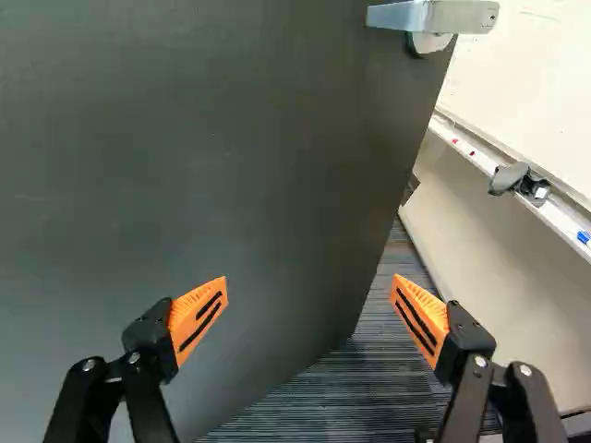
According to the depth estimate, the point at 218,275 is 29.7 cm from the camera.
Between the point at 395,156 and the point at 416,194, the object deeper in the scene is the point at 416,194.
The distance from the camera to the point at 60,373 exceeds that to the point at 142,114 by 9.6 cm.
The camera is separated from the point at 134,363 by 9.8 cm.
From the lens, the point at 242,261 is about 30.8 cm away.
